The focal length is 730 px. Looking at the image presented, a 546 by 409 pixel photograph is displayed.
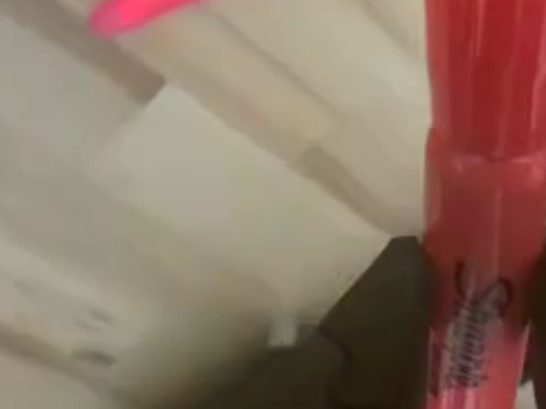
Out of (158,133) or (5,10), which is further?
(158,133)

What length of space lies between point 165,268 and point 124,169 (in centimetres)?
4.8

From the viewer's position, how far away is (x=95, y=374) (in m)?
0.329

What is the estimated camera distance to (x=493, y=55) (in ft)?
0.239

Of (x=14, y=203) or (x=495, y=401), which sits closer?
(x=495, y=401)

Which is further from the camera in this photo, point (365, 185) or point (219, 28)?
point (365, 185)

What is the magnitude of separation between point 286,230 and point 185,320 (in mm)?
62

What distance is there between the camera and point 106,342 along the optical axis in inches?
12.43

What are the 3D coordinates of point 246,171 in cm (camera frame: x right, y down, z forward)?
(-0.8, -1.2, 25.8)

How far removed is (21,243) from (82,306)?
3.6cm

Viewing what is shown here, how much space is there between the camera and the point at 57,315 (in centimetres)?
30.7

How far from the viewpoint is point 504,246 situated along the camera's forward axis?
9.0 cm

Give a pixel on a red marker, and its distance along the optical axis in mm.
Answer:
[493,70], 74 mm

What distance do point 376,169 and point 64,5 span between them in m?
0.112

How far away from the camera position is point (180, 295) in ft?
0.976

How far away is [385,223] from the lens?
0.271m

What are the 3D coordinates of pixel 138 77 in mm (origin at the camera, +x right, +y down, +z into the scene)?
(-41, -40, 236)

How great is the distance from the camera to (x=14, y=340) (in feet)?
1.039
